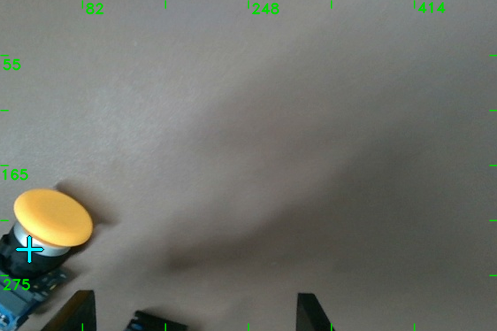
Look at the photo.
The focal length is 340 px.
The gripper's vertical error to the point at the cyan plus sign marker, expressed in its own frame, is 2.9 centimetres up.
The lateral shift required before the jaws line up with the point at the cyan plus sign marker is 7.2 centimetres left.
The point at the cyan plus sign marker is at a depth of 14.7 centimetres.
